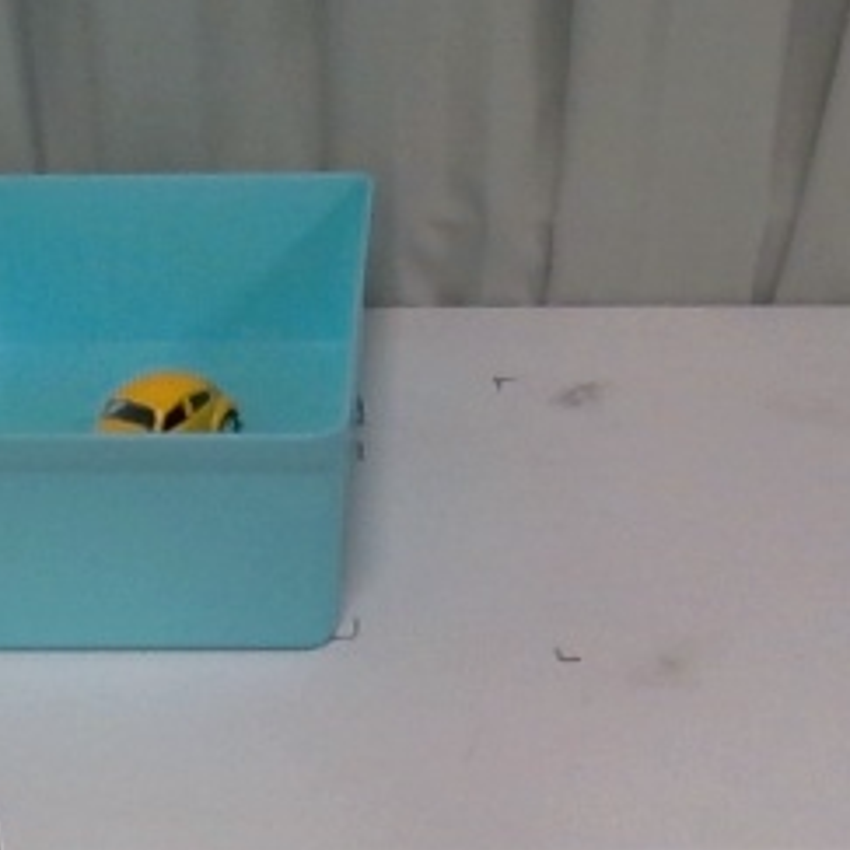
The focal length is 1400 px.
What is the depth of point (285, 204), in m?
0.75
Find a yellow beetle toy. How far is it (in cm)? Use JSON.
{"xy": [173, 404], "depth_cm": 67.9}
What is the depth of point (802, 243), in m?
0.77
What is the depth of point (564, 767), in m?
0.50
